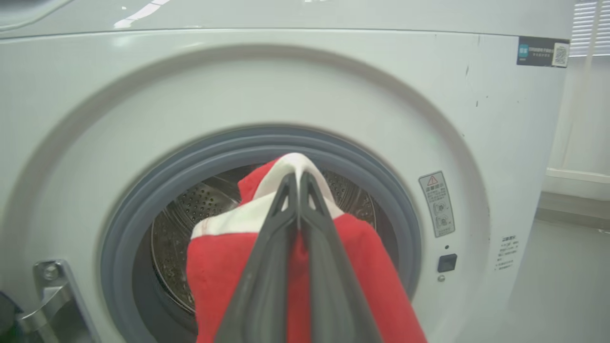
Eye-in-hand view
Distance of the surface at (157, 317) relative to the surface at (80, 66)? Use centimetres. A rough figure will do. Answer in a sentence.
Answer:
Going straight from the surface at (80, 66) to the surface at (157, 317) covers 28 cm.
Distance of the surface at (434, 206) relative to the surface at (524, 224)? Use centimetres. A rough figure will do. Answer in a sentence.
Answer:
Going straight from the surface at (524, 224) to the surface at (434, 206) covers 11 cm.
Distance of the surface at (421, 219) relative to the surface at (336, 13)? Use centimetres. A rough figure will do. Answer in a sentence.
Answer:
Going straight from the surface at (336, 13) to the surface at (421, 219) covers 22 cm.
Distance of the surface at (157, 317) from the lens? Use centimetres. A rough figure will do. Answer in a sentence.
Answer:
The distance from the camera to the surface at (157, 317) is 27 cm.
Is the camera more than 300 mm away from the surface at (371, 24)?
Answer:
No.
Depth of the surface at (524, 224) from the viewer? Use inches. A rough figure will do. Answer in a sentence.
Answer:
The estimated depth of the surface at (524, 224) from the camera is 10 in.
